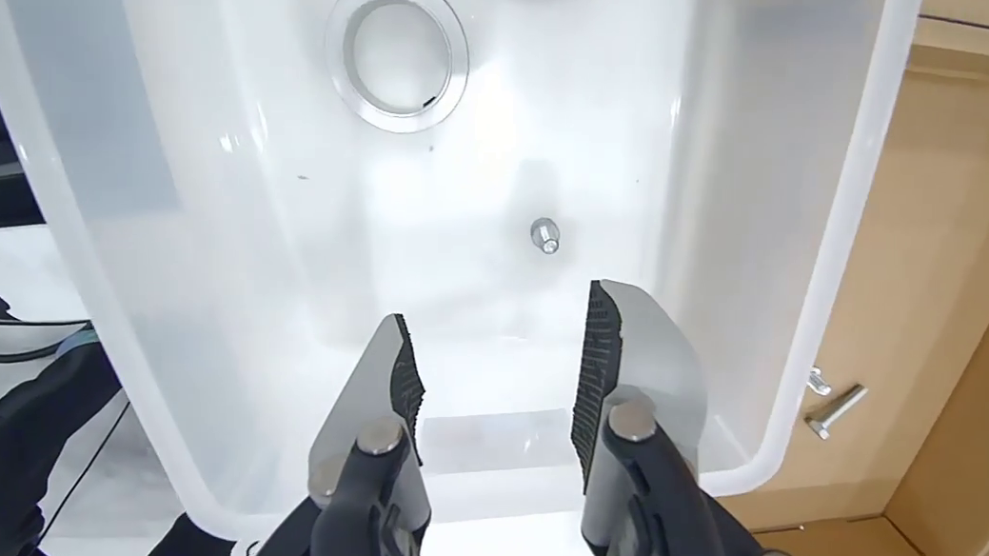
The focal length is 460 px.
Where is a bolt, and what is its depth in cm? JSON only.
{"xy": [836, 408], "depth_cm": 27.5}
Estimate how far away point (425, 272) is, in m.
0.214
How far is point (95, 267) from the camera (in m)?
0.104
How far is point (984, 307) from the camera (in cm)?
25.4
